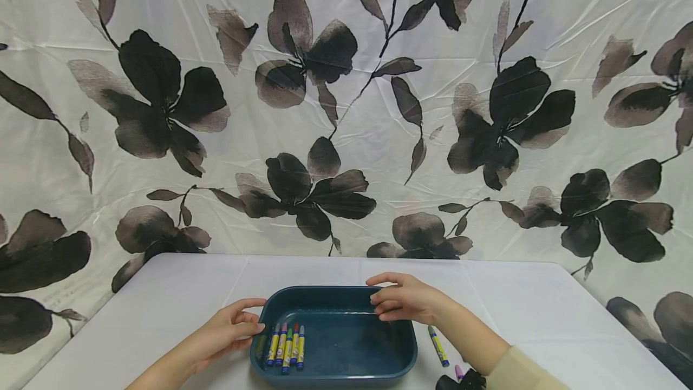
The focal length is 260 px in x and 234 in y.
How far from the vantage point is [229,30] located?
39.8 cm

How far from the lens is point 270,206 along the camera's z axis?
56.9cm

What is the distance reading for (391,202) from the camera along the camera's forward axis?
1.867ft

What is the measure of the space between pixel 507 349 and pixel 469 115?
39.9 centimetres

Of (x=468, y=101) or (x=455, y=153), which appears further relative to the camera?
(x=455, y=153)

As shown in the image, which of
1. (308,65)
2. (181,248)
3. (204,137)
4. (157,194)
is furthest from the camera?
(181,248)

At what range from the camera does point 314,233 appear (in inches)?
23.97

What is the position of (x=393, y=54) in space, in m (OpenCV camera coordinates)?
(0.059, -0.243, 0.412)

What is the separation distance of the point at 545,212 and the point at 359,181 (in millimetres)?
427

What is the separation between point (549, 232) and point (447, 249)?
0.237m

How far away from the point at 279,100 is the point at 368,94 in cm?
15.2

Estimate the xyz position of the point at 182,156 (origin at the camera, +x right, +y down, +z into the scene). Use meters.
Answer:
(-0.337, -0.082, 0.513)

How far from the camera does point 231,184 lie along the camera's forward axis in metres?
0.540

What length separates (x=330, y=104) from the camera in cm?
45.9

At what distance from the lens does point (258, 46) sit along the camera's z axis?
407 millimetres

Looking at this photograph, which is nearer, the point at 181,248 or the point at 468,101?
the point at 468,101

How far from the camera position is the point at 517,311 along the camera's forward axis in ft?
1.721

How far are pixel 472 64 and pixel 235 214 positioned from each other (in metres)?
0.560

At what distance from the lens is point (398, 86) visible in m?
0.438

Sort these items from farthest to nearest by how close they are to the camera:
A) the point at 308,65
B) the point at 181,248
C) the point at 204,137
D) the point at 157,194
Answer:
the point at 181,248 > the point at 157,194 > the point at 204,137 > the point at 308,65

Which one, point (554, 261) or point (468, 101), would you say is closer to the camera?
point (468, 101)

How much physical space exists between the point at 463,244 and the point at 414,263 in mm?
133

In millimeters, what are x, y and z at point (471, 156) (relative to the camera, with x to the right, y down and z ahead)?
(230, -82, 521)
